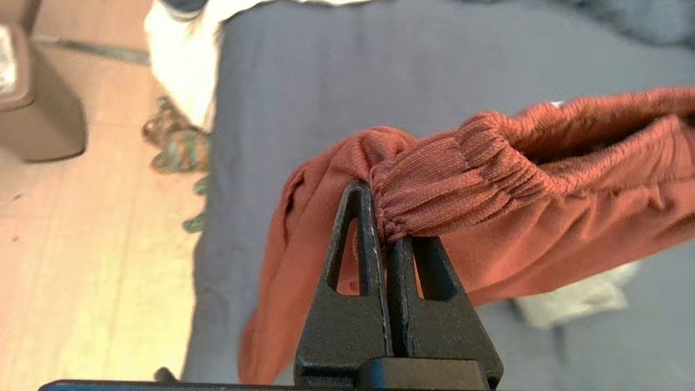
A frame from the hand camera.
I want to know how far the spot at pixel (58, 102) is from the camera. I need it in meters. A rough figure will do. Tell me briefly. It's 0.97 metres away.
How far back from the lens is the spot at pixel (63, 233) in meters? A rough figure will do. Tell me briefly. It's 1.03 metres away.
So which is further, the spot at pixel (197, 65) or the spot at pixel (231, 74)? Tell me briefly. The spot at pixel (197, 65).
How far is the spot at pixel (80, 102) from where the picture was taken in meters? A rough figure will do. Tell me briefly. The camera is 1.14 metres from the spot at pixel (80, 102).
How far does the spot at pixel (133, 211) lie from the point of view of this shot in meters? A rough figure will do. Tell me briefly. Its depth is about 1.09 metres.
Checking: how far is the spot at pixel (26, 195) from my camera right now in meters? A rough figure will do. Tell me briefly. Its depth is about 1.03 metres.
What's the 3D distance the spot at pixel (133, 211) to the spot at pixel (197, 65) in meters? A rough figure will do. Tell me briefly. Straight line: 0.52 metres.
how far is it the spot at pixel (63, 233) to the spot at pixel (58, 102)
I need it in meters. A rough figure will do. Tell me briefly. My estimate is 0.37 metres.
